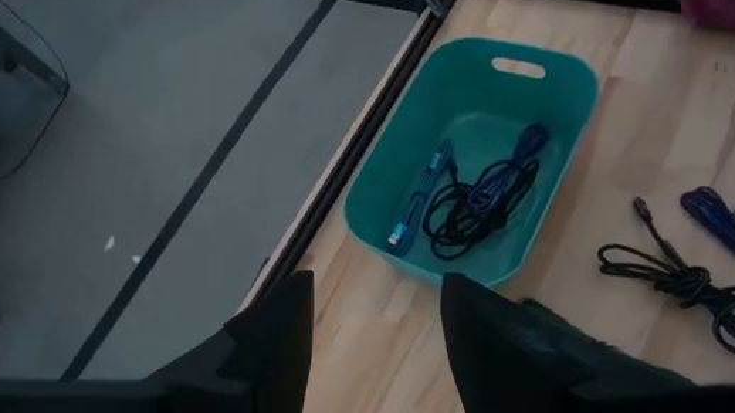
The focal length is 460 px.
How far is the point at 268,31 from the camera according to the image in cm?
211.2

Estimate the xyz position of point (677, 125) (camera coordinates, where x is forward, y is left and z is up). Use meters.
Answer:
(0.550, -0.359, 0.094)

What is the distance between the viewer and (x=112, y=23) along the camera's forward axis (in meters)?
2.519

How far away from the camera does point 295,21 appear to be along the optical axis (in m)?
2.092

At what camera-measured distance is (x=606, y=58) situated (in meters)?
0.615

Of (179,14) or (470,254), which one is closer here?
(470,254)

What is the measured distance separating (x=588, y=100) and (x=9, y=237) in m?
2.379

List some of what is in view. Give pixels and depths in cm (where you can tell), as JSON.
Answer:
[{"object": "bin", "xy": [554, 80], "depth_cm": 52.0}, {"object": "blue cable", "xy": [419, 207]}]

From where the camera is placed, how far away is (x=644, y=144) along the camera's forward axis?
55.1 cm

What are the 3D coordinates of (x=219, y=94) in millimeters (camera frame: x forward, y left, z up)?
(2015, 659, 497)

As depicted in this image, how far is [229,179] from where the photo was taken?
1.780m

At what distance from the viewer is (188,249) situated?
66.26 inches

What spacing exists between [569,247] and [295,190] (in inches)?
49.34

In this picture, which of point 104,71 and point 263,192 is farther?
point 104,71

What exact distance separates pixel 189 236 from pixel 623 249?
153.9 centimetres

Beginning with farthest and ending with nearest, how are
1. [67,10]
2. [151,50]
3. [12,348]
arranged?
[67,10]
[151,50]
[12,348]

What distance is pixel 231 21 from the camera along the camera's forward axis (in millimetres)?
2220

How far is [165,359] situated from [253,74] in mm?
1225
